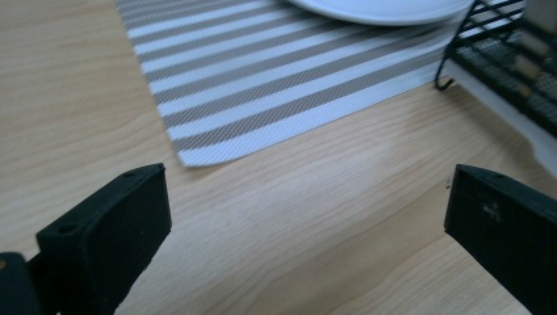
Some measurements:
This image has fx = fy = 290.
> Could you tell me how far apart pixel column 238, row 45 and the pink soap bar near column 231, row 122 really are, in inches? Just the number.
Not in this picture.
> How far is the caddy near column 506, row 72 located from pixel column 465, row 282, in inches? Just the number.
5
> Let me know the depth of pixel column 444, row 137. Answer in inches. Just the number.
7
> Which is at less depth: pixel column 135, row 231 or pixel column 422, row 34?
pixel column 135, row 231
